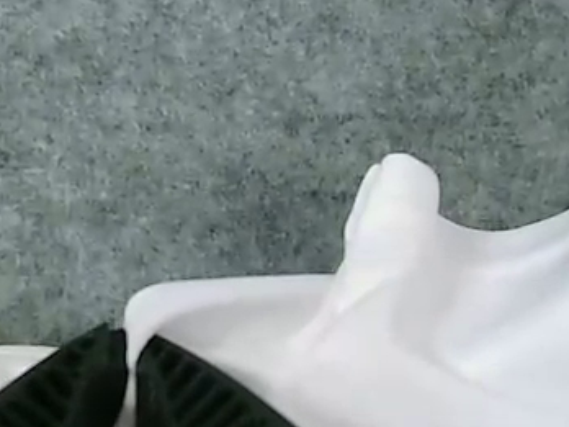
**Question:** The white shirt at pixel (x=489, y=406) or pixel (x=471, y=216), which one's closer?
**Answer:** The white shirt at pixel (x=489, y=406) is in front.

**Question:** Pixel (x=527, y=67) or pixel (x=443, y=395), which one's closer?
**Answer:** Pixel (x=443, y=395) is in front.

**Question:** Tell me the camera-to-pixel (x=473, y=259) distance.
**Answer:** Estimated at 165 mm.

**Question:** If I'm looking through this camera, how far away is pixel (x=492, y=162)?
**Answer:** Somewhere near 185 mm.

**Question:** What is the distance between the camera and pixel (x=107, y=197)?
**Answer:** It's about 172 mm away.

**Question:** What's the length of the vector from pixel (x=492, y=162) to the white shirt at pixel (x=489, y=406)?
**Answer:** The distance is about 59 mm.

